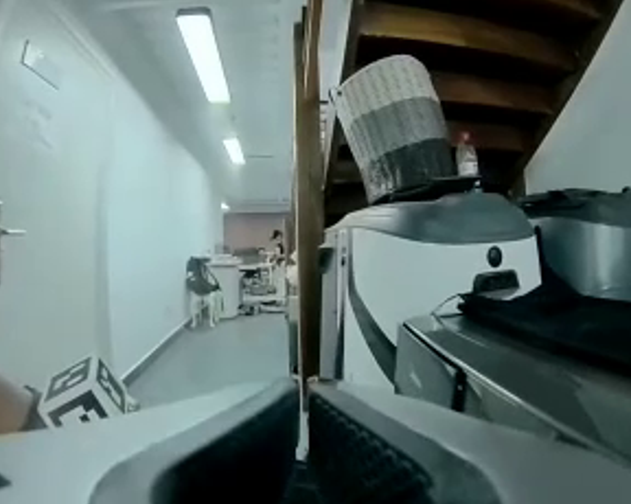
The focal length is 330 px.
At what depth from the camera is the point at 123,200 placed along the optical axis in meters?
2.087

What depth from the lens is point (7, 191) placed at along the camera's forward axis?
996 mm

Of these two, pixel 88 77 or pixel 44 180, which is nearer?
pixel 44 180

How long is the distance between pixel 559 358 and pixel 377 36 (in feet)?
4.114

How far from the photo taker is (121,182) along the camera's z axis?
6.650 feet

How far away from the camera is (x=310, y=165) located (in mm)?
1820

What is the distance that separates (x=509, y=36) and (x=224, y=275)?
3756 mm

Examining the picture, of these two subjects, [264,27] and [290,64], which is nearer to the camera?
[264,27]

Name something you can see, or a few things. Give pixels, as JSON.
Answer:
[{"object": "dark cloth", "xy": [616, 323]}]

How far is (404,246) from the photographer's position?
781 mm

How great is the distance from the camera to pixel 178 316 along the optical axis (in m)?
3.342

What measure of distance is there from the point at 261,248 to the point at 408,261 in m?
3.614

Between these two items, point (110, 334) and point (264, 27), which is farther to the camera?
point (264, 27)

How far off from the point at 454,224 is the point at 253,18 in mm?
2122

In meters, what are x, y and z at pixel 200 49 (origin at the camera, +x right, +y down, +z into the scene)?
(-0.751, -1.308, 1.840)

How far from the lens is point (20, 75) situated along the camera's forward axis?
96.1 centimetres

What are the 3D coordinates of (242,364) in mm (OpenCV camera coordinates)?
(-594, 932, 2645)

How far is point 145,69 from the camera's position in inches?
87.34
